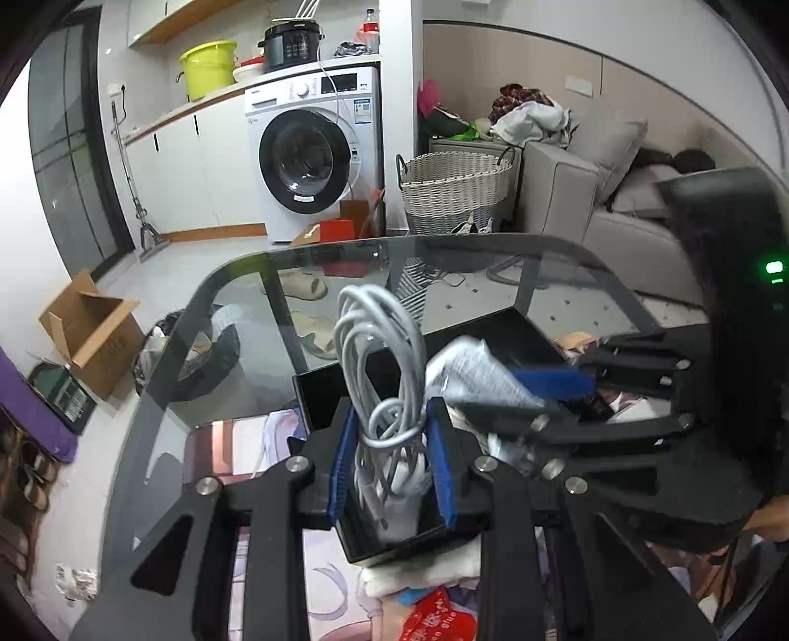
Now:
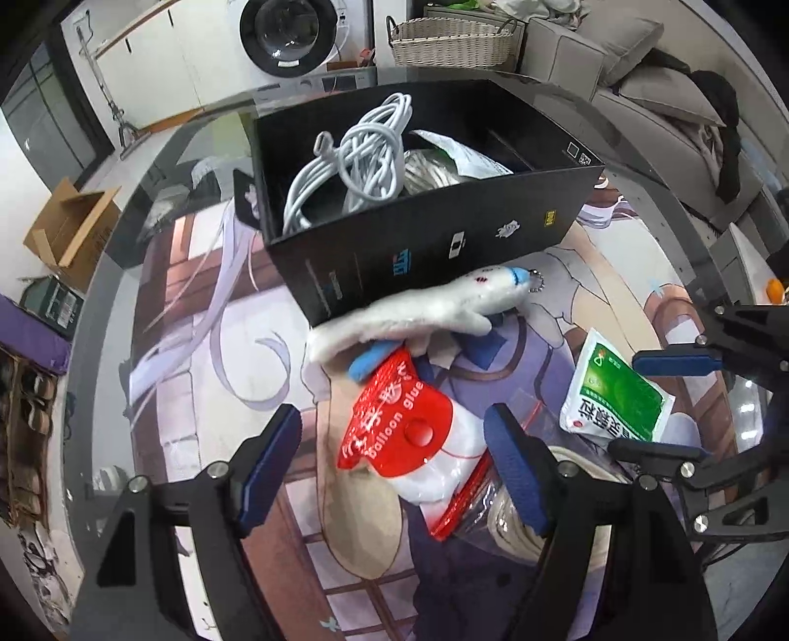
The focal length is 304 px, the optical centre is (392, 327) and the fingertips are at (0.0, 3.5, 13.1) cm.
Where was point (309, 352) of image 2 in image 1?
[364, 586]
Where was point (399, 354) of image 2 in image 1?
[437, 591]
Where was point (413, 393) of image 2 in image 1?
[449, 619]
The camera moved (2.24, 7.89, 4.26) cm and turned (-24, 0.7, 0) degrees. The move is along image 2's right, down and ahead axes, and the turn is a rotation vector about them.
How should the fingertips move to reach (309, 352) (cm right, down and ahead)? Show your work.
Match in image 1: (364, 586)
Lens distortion: too large to triangulate
Estimated depth ≈ 14.3 cm
Right of the camera = (x - centre x) · depth / focal length = (309 - 392) · 14.3 / 304 = -3.9 cm
Down from the camera = (y - centre y) · depth / focal length = (352 - 327) · 14.3 / 304 = 1.2 cm
From the fingertips = (right, down, depth) - fingertips = (-3.9, 1.2, 14.3) - (0.0, 3.5, 13.1) = (-3.9, -2.3, 1.2) cm
Between the fingers? no
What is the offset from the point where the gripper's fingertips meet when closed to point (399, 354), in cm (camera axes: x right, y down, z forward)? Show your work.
Match in image 1: (437, 591)
Lens distortion: too large to triangulate
Estimated depth ≈ 13.8 cm
Right of the camera = (x - centre x) · depth / focal length = (399 - 392) · 13.8 / 304 = 0.3 cm
Down from the camera = (y - centre y) · depth / focal length = (354 - 327) · 13.8 / 304 = 1.2 cm
From the fingertips = (right, down, depth) - fingertips = (0.3, 1.2, 13.8) - (0.0, 3.5, 13.1) = (0.3, -2.3, 0.7) cm
Between the fingers? no
